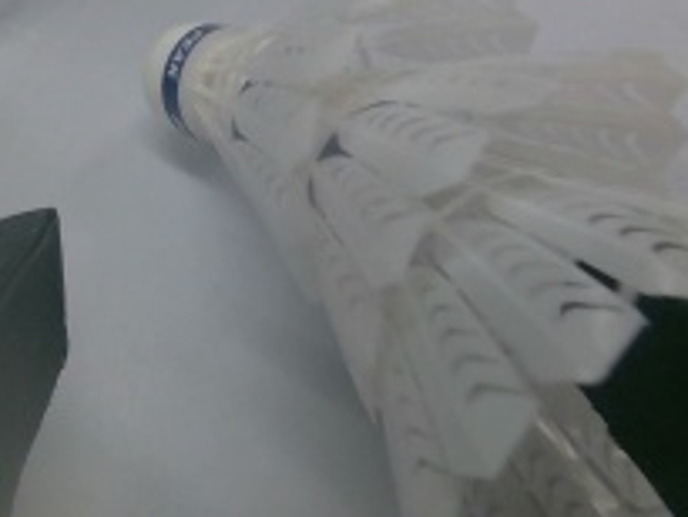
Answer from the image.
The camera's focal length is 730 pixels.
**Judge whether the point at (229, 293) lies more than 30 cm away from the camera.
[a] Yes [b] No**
[b]

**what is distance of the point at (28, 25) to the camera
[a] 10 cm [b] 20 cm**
[b]

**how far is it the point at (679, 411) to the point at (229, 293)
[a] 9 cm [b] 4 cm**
[a]

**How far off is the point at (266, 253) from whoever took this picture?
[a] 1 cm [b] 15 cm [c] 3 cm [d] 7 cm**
[b]

